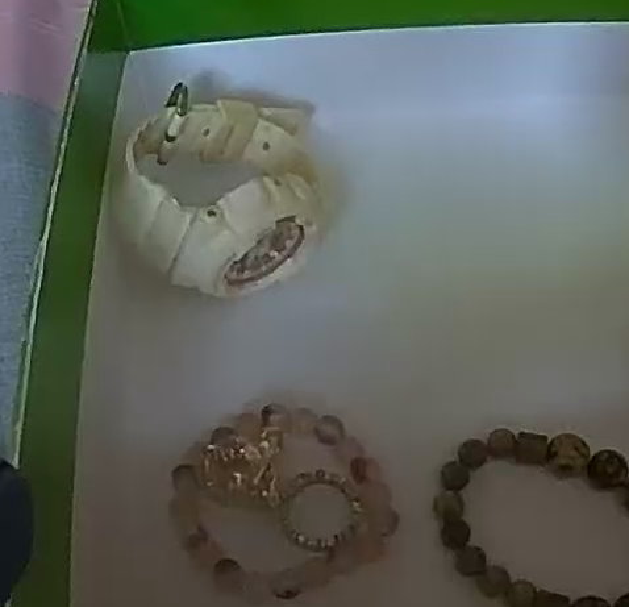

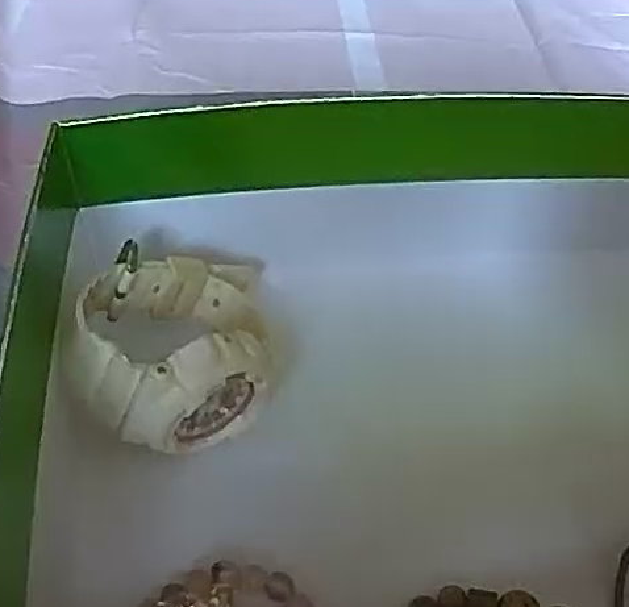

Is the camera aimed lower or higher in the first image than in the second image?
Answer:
Lower
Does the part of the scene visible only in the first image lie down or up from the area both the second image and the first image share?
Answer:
Down
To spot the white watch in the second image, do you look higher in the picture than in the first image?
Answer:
No
